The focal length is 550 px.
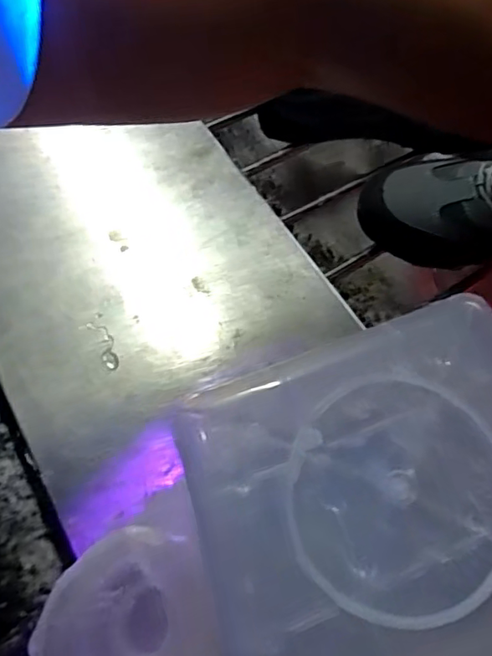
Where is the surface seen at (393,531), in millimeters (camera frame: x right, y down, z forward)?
(56, 74, 215)

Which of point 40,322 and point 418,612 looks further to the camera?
point 40,322

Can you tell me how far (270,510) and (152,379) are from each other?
0.215 m

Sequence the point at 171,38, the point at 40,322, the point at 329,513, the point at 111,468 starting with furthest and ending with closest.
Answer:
the point at 40,322 → the point at 111,468 → the point at 329,513 → the point at 171,38

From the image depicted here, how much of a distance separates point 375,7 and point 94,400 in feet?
1.043

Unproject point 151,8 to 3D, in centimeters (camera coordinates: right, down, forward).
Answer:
(-3.5, -11.6, 19.2)

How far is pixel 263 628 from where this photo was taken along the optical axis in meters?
0.208

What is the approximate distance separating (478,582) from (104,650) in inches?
8.08

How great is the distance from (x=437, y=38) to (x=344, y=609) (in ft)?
0.741

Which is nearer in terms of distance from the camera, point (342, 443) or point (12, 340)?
point (342, 443)

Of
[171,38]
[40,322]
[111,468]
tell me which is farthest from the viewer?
[40,322]

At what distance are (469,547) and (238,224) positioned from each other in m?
0.317

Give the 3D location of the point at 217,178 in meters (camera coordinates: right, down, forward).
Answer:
(-0.025, -0.133, 0.484)

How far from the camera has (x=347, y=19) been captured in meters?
0.204

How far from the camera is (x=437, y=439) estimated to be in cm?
22.4

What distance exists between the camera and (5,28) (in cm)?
16.6

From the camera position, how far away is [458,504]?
0.215 metres

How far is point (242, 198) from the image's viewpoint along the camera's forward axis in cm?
47.4

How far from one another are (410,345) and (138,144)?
1.177 ft

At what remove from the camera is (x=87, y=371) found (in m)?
0.423

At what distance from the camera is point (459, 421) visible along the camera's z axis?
224 mm

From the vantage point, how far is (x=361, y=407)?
23.0 centimetres

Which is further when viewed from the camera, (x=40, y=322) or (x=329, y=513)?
(x=40, y=322)
